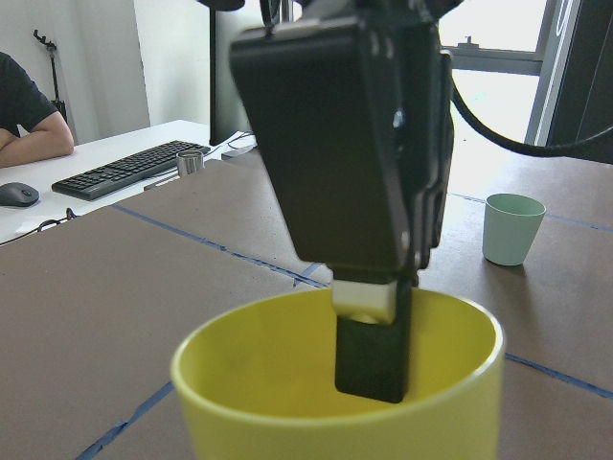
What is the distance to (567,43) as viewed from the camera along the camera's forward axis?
1.66 m

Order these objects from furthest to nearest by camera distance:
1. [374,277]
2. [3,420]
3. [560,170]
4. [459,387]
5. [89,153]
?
[89,153], [560,170], [3,420], [374,277], [459,387]

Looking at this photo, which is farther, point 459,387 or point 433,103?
point 433,103

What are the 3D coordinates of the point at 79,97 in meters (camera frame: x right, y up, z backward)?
(-1.183, 0.702, -2.309)

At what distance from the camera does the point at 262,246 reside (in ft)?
2.15

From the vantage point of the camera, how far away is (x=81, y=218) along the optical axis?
2.393 feet

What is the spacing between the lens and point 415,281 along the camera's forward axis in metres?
0.18

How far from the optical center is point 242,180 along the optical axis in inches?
35.24

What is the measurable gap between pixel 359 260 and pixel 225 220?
59.3 cm

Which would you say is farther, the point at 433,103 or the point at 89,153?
the point at 89,153

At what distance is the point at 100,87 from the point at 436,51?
2427 mm

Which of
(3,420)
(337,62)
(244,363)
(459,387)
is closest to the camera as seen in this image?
(459,387)

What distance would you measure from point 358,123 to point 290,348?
76 mm

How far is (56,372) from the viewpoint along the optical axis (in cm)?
42.9

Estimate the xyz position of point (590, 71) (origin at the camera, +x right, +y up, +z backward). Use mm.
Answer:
(1018, 579, -1591)

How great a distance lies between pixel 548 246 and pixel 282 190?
640 mm

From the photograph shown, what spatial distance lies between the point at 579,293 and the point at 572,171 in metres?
0.53

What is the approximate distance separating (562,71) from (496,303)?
1.52m

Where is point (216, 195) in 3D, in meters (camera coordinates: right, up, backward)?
(-0.166, 0.068, -0.823)

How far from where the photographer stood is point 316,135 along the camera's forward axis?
0.435 ft

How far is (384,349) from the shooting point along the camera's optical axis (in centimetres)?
12.7

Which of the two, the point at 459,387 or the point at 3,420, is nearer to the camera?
the point at 459,387

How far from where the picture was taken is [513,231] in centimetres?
58.2
